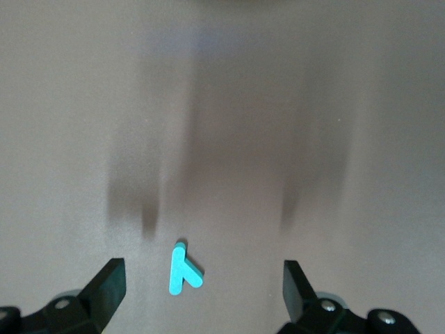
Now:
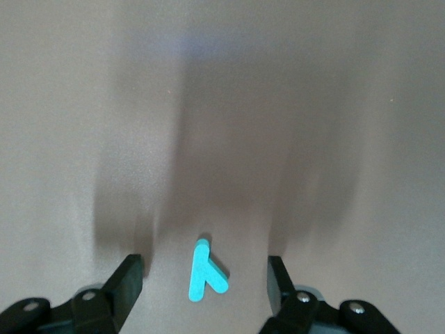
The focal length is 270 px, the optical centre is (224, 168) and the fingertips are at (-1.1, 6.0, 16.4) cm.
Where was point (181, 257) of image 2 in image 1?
[163, 258]
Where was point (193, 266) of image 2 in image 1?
[172, 265]
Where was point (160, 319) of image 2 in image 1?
[146, 311]
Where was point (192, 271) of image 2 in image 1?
[171, 269]
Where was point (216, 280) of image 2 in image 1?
[192, 276]
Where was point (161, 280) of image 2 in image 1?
[146, 278]
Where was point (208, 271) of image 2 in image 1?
[184, 269]
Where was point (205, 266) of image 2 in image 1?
[182, 265]
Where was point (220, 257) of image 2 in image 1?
[196, 257]
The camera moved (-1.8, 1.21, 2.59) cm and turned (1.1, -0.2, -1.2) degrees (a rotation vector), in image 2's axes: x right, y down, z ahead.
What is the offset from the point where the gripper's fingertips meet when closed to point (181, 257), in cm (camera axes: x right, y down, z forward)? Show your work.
Match in image 1: (163, 258)
Lens distortion: small, but there's too little parallax to triangulate reliably
Depth ≈ 15.8 cm
Right of the camera = (x - centre x) * depth / focal length = (181 - 224) * 15.8 / 270 = -2.5 cm
Down from the camera = (y - centre y) * depth / focal length = (257 - 168) * 15.8 / 270 = 5.2 cm
From the fingertips = (right, down, depth) - fingertips = (-2.5, 5.2, 15.8) - (-1.1, 6.0, 16.4) = (-1.4, -0.8, -0.6) cm
Would closing now pinch that exact spot? yes
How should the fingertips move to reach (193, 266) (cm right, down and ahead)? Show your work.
Match in image 1: (172, 265)
Lens distortion: small
With the camera's turn undone = (172, 265) rotated by (-1.1, 0.2, 1.2) degrees = (171, 270)
Disparity in x = 171 - 193 = -22 px
Pixels from centre = 171 - 224 = -53 px
Depth = (focal length * move right - pixels from centre * move ahead) / disparity = (270 * (-1.8) - (-53) * 2.59) / (-22) = (-486 - (-137.27)) / (-22) = -348.73 / (-22) = 15.9 cm
Right of the camera = (x - centre x) * depth / focal length = (193 - 224) * 15.9 / 270 = -1.8 cm
Down from the camera = (y - centre y) * depth / focal length = (266 - 168) * 15.9 / 270 = 5.8 cm
From the fingertips = (right, down, depth) - fingertips = (-1.8, 5.8, 15.9) - (-1.1, 6.0, 16.4) = (-0.7, -0.2, -0.5) cm
Would closing now pinch that exact spot? yes
